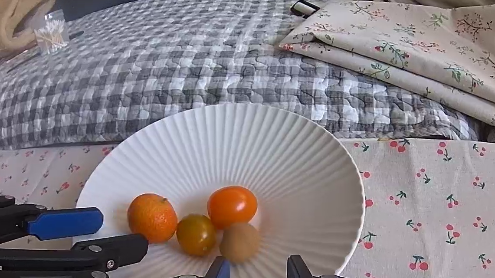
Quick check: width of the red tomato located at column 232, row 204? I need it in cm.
around 4 centimetres

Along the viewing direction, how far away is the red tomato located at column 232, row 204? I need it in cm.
around 23 centimetres

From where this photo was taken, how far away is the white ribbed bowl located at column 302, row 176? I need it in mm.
around 252 millimetres

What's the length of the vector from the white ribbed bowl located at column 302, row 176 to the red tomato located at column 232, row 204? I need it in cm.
around 6 centimetres

